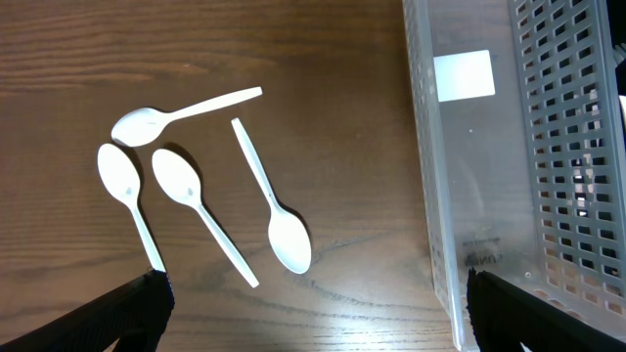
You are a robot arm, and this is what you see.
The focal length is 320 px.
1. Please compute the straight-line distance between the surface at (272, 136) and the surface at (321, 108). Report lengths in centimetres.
5.7 cm.
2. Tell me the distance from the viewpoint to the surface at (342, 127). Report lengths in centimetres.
32.0 cm.
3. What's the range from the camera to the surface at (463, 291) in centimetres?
31.0 cm.
